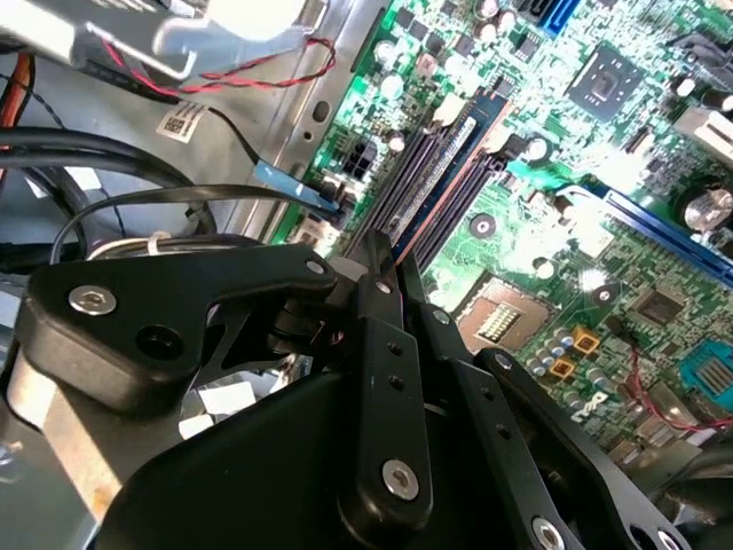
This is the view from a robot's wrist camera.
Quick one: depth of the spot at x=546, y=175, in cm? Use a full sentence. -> Along the camera's viewing axis, the spot at x=546, y=175 is 19.5 cm out.
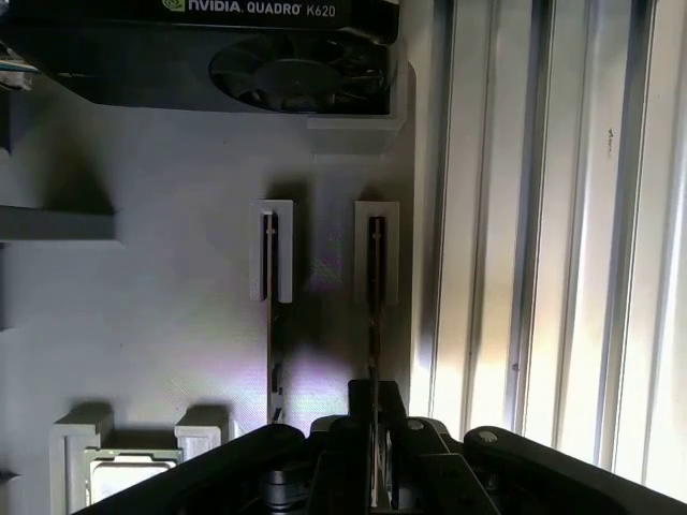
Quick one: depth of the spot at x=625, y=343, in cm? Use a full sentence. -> Along the camera's viewing axis, the spot at x=625, y=343 is 17.7 cm out.
